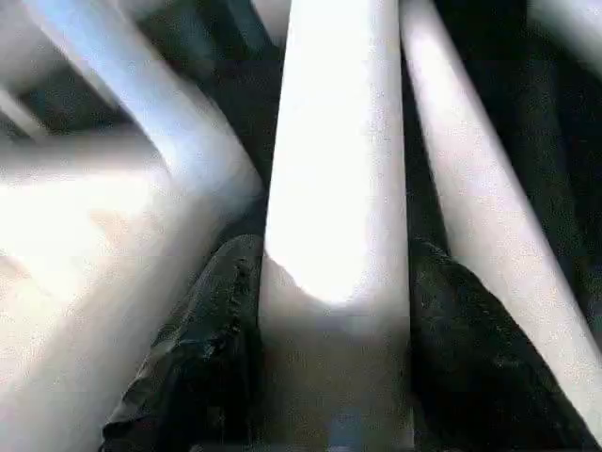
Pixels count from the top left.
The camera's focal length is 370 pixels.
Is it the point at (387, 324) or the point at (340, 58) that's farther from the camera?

The point at (340, 58)

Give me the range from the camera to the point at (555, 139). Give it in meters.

0.177 meters

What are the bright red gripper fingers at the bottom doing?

The gripper fingers at the bottom are black, not red, and they are on either side of a pale tube.

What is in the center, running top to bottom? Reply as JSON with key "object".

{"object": "white tube"}

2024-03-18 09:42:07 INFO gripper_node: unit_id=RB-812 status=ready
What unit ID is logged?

The logged unit ID is RB-812.

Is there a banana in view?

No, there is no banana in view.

